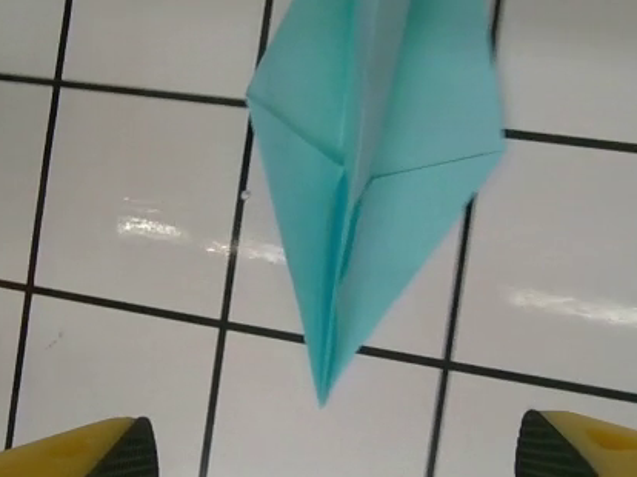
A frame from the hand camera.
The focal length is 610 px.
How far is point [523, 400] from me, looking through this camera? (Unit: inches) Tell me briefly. Judging by eye, point [523, 400] is 10.0 inches from the camera.
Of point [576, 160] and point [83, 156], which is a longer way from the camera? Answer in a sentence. Out of point [576, 160] and point [83, 156], the one further from the camera is point [83, 156].
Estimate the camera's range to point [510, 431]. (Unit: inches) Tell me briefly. The range from the camera to point [510, 431] is 10.0 inches.
